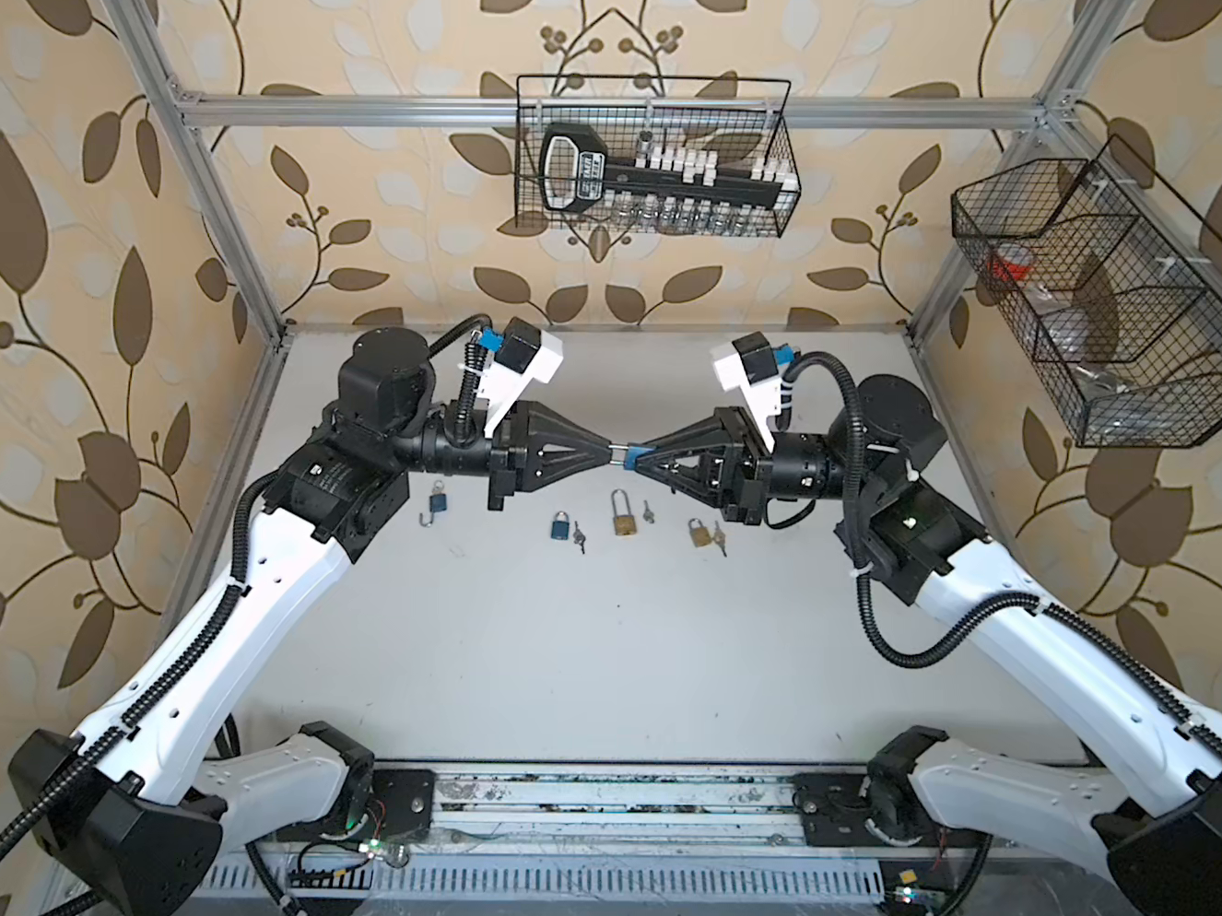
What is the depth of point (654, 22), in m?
0.862
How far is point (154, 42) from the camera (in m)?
0.881
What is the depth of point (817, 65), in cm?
90.2
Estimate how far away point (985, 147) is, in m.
0.993
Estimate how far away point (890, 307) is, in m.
1.229
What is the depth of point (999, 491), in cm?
106.7
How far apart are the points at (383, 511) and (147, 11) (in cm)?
77.8
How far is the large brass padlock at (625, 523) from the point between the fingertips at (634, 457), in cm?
41.6
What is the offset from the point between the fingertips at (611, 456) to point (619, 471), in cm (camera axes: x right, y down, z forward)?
0.7, 1.3, 0.4
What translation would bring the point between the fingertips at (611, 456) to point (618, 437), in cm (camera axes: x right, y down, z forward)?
0.7, -1.6, 0.4
